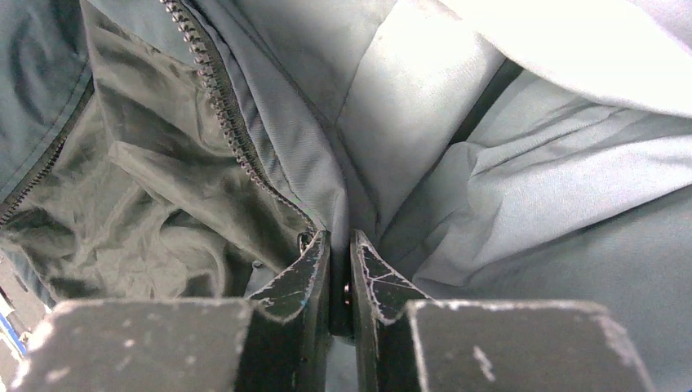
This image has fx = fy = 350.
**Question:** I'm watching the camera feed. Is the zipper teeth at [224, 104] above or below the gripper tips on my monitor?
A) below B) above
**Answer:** B

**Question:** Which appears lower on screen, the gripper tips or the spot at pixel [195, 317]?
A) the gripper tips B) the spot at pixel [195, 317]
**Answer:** B

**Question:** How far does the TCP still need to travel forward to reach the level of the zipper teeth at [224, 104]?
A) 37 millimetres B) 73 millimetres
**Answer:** A

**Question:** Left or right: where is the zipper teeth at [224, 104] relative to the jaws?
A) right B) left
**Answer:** B

